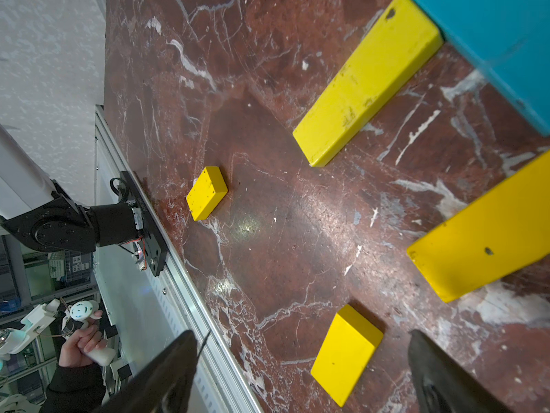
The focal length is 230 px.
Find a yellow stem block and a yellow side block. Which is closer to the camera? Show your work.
Yellow stem block: pixel (208, 191), depth ≈ 23.9 cm
Yellow side block: pixel (403, 40), depth ≈ 11.3 cm
Compare the depths: 11.3 < 23.9
Answer: yellow side block
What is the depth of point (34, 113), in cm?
47.8
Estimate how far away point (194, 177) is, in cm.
28.5
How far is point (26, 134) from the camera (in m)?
0.49
